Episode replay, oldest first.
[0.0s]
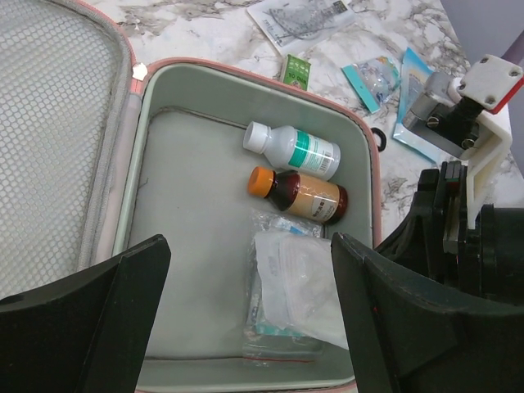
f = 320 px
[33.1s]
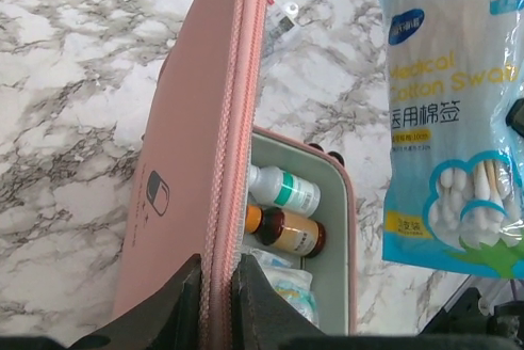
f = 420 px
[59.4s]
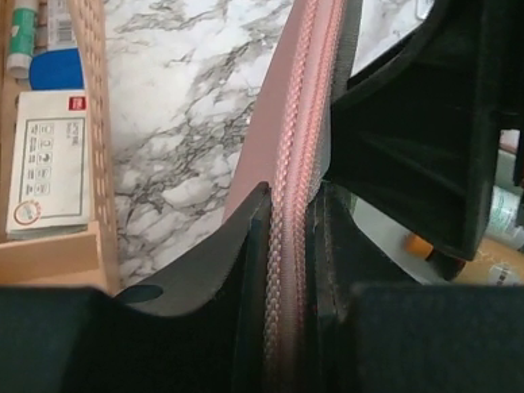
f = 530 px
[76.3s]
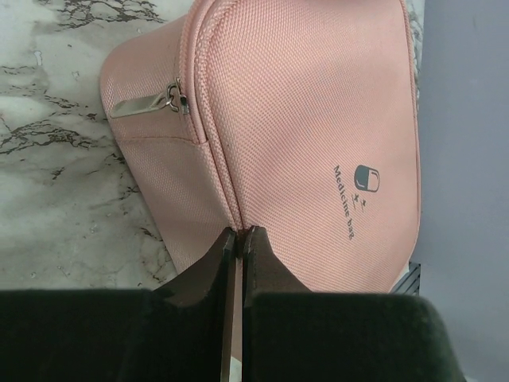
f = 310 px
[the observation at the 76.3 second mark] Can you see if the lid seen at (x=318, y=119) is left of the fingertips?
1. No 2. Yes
1
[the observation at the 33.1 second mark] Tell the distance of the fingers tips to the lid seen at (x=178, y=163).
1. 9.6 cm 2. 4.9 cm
2
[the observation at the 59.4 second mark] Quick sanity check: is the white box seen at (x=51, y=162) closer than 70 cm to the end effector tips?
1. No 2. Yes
2
